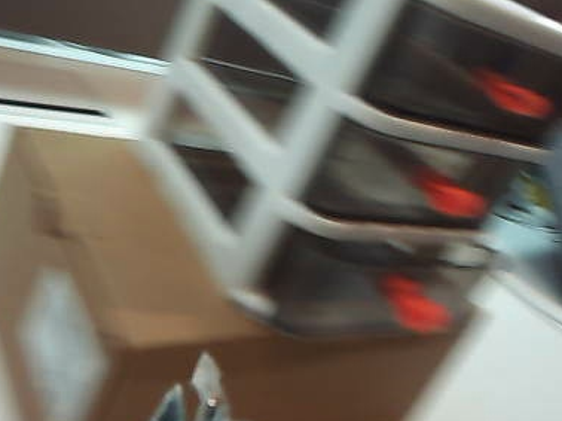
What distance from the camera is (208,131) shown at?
0.367m

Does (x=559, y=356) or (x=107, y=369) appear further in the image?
(x=559, y=356)

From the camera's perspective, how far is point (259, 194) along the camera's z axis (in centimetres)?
29.7

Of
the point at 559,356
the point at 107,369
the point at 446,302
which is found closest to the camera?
the point at 107,369

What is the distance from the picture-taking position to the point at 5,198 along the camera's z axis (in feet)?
1.174

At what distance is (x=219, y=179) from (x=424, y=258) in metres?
0.110

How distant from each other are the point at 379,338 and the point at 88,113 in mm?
385

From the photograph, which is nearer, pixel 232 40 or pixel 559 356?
pixel 232 40

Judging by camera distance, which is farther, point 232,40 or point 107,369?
point 232,40

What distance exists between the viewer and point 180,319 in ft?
0.888

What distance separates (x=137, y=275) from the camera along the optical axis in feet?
0.925

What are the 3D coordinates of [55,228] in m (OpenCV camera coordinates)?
(-0.102, 0.008, 0.304)

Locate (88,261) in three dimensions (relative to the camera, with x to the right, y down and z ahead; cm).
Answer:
(-7.9, 2.1, 27.8)

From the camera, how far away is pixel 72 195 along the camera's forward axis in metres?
0.311

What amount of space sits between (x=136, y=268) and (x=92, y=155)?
9.2 cm

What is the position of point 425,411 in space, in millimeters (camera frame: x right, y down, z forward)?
(95, 131, 460)

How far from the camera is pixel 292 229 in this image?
0.952 ft

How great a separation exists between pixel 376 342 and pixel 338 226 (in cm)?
9.3

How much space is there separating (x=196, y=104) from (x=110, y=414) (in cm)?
16.8

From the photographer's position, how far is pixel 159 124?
0.382 meters

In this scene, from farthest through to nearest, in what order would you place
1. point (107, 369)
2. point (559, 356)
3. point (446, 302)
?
point (559, 356)
point (446, 302)
point (107, 369)

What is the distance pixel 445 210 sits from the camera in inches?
12.83
